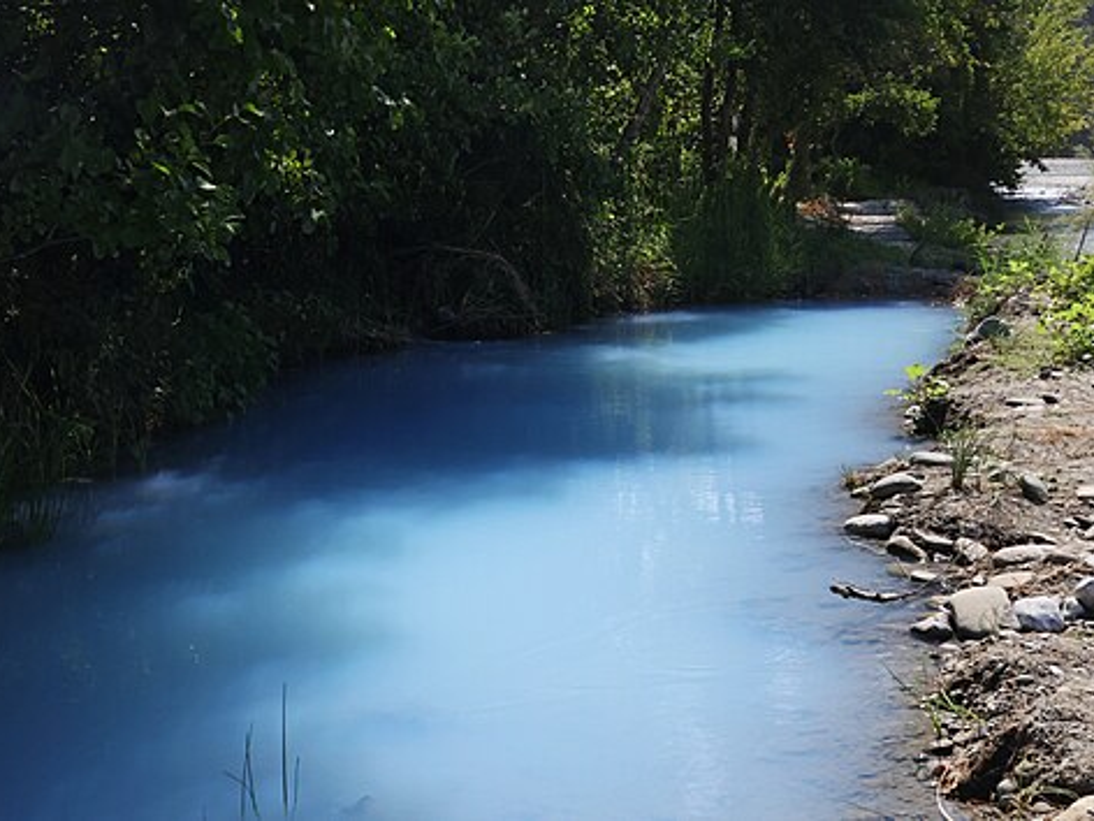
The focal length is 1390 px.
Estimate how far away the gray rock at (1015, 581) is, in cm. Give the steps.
Edge pixels: (987, 582), (1036, 576)
True span ≈ 22.1 cm
Span in the image = √((1036 - 987)² + (582 - 576)²) = 49 px
Depth = focal length · true span / span in the image = 1390 · 22.1 / 49 = 626.9 cm
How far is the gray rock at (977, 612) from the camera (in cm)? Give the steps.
Edge pixels: (948, 618), (1014, 618)
True span ≈ 28.3 cm
Span in the image = 1014 - 948 = 66 px
Depth = focal length · true span / span in the image = 1390 · 28.3 / 66 = 596.0 cm
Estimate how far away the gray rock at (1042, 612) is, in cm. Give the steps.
Edge pixels: (1012, 614), (1066, 614)
True span ≈ 22.0 cm
Span in the image = 1066 - 1012 = 54 px
Depth = focal length · true span / span in the image = 1390 · 22.0 / 54 = 566.3 cm
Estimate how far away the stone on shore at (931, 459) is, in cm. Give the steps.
Edge pixels: (909, 458), (954, 459)
True span ≈ 27.7 cm
Span in the image = √((954 - 909)² + (459 - 458)²) = 45 px
Depth = focal length · true span / span in the image = 1390 · 27.7 / 45 = 855.6 cm
